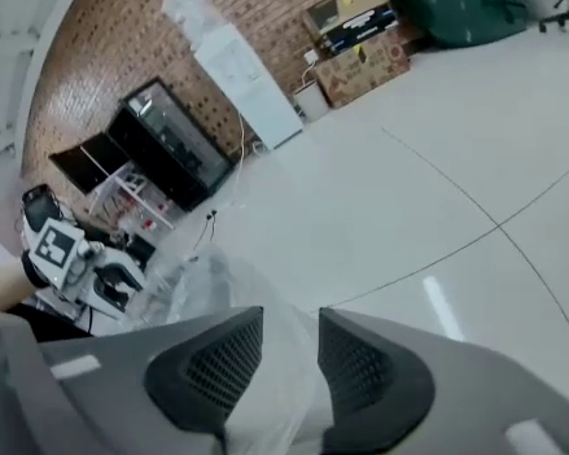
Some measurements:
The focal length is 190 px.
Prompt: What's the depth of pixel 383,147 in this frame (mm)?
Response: 625 mm

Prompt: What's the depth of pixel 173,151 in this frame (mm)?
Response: 1367 mm

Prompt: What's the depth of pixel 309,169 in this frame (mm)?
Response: 851 mm

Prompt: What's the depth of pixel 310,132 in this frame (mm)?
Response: 1153 mm

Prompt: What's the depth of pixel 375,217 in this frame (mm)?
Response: 479 mm

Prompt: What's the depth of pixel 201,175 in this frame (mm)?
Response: 1540 mm

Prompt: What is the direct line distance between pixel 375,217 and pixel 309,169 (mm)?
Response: 459 mm

